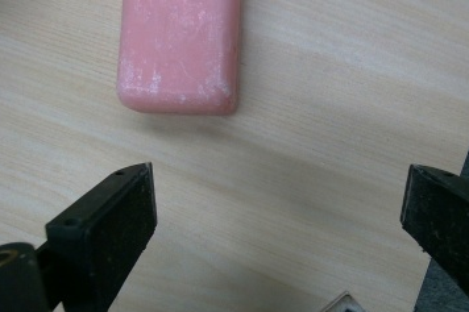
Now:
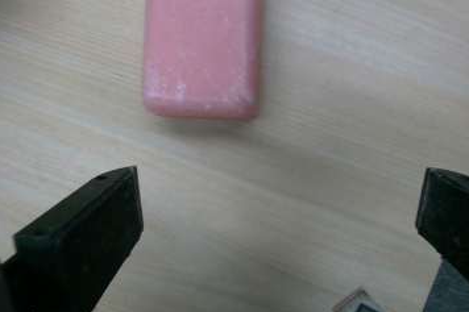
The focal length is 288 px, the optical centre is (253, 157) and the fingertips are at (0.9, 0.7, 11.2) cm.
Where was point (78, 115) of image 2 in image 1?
[55, 112]
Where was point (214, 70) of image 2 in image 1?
[189, 61]
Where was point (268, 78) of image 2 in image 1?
[247, 74]
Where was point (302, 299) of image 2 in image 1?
[286, 304]
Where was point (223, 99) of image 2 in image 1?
[199, 91]
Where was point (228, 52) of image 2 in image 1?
[204, 43]
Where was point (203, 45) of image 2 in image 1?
[179, 36]
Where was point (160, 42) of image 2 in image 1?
[135, 34]
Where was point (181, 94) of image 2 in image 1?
[156, 85]
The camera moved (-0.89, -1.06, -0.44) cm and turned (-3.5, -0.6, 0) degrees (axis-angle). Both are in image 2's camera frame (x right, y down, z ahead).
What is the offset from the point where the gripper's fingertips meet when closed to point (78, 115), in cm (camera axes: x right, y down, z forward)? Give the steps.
Match in image 1: (55, 112)
Lens distortion: small
Without the rotation = (55, 112) rotated by (3.5, 0.6, 0) degrees = (57, 94)
Disparity in x = 57 − 78 = -21 px
Pixels from centre = 57 − 253 = -196 px
Depth = (focal length × move right − pixels from centre × move ahead) ÷ disparity = (288 × (-0.89) − (-196) × (-0.44)) ÷ (-21) = (-256.32 − 86.24) ÷ (-21) = -342.56 ÷ (-21) = 16.3 cm
Right of the camera = (x − centre x) × depth ÷ focal length = (78 − 253) × 16.3 ÷ 288 = -9.9 cm
Down from the camera = (y − centre y) × depth ÷ focal length = (115 − 157) × 16.3 ÷ 288 = -2.4 cm
Offset = (right, down, depth) − fingertips = (-9.9, -2.4, 16.3) − (0.9, 0.7, 11.2) = (-10.8, -3.1, 5.1) cm
Is that point where the fingertips would close? no
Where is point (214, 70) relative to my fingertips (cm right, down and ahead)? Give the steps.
Match in image 1: (189, 61)
Lens distortion: small
Without the rotation = (189, 61) rotated by (3.5, 0.6, 0) degrees = (191, 41)
Disparity in y = 41 − 70 = -29 px
Pixels from centre = 41 − 157 = -116 px
Depth = (focal length × move down − pixels from centre × move ahead) ÷ disparity = (288 × (-1.06) − (-116) × (-0.44)) ÷ (-29) = (-305.28 − 51.04) ÷ (-29) = -356.32 ÷ (-29) = 12.3 cm
Right of the camera = (x − centre x) × depth ÷ focal length = (214 − 253) × 12.3 ÷ 288 = -1.7 cm
Down from the camera = (y − centre y) × depth ÷ focal length = (70 − 157) × 12.3 ÷ 288 = -3.7 cm
Offset = (right, down, depth) − fingertips = (-1.7, -3.7, 12.3) − (0.9, 0.7, 11.2) = (-2.6, -4.4, 1.1) cm
Is that point where the fingertips would close? no
